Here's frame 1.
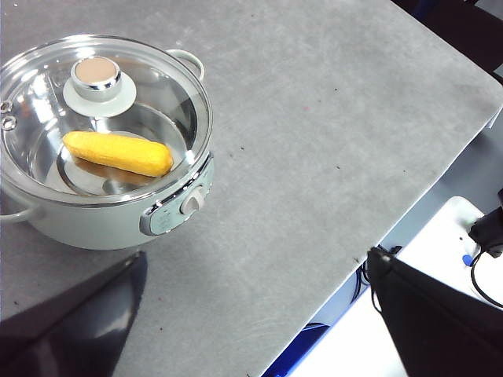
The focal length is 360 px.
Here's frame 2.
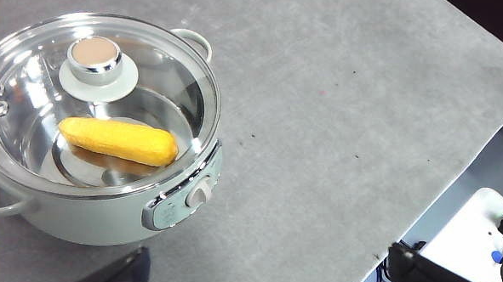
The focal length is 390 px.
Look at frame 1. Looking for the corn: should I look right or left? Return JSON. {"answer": "left"}
